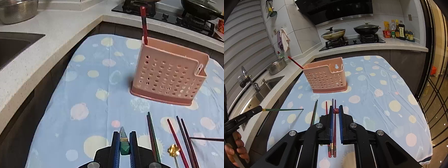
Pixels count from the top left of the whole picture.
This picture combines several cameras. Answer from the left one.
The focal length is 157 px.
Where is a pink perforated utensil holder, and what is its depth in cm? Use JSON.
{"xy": [168, 74], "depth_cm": 36.5}
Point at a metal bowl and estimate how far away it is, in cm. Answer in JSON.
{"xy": [18, 7], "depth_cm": 53.4}
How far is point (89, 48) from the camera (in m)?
0.57
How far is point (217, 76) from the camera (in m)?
0.60
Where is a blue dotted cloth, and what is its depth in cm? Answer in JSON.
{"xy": [88, 108], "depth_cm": 35.9}
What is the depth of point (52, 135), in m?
0.29
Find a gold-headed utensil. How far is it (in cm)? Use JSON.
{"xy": [173, 149], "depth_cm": 30.6}
